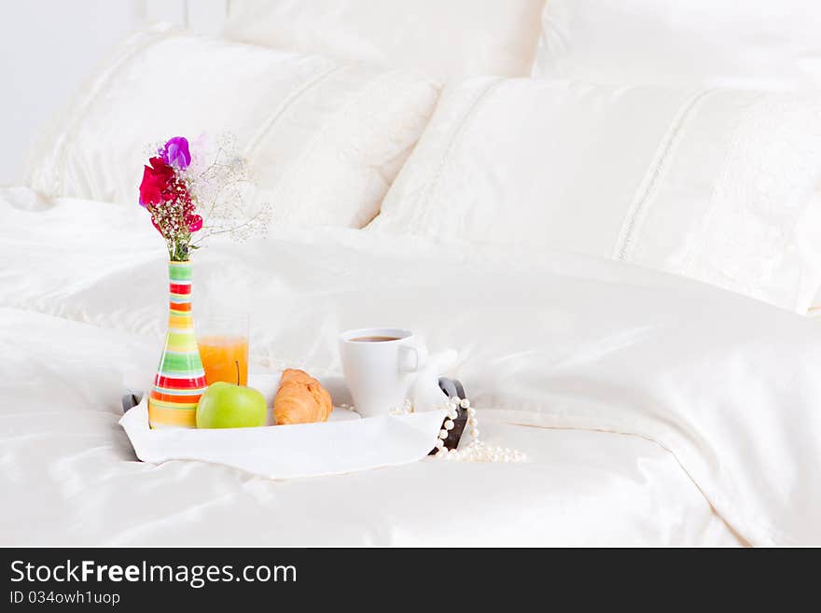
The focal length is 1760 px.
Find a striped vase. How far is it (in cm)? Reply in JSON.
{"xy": [178, 359], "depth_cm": 198.1}
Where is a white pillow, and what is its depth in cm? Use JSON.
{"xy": [249, 100], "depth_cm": 316.3}
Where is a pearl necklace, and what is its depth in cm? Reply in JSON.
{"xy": [475, 440], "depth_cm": 197.6}
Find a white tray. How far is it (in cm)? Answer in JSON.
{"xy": [293, 441], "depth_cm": 189.0}
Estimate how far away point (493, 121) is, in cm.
282.2
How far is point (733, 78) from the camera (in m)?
2.859
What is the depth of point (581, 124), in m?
2.713
